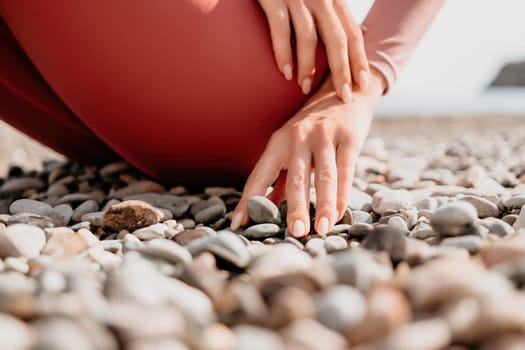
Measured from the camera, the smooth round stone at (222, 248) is 72.0cm away.
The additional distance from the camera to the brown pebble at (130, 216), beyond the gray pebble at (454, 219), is 11.7cm.
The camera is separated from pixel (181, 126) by 100.0cm.
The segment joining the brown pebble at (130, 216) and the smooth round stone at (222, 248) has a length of 19.2cm.
